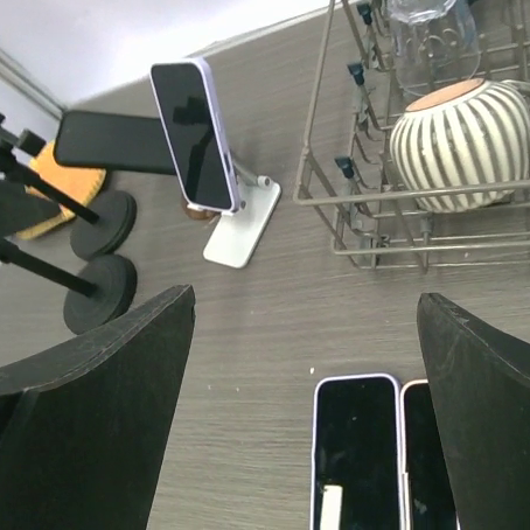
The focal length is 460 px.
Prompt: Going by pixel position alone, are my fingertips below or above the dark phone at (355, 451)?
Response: Above.

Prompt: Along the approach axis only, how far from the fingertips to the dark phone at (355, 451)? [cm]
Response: 2.6 cm.

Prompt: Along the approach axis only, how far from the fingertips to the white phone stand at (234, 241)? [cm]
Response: 25.7 cm.

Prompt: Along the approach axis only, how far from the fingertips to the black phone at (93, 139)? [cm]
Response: 32.3 cm.

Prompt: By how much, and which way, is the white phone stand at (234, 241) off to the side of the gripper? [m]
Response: 0.087 m to the left.

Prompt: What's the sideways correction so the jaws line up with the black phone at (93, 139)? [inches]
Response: 9.3 in to the left.

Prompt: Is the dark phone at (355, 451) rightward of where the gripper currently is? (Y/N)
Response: Y.

